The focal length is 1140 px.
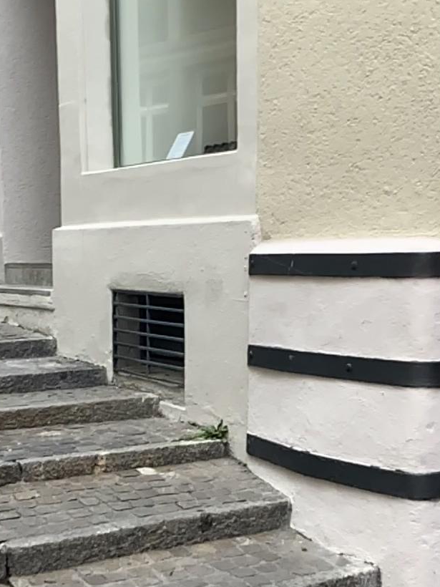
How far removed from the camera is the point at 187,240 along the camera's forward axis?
4909mm

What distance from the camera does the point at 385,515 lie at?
3719 mm

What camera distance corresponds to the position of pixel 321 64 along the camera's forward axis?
164 inches

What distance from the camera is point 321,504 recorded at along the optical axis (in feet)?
12.9

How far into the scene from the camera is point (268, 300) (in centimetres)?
425

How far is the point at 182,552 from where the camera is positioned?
148 inches

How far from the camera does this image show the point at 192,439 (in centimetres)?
469

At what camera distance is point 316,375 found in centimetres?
400

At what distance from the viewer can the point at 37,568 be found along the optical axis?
359cm
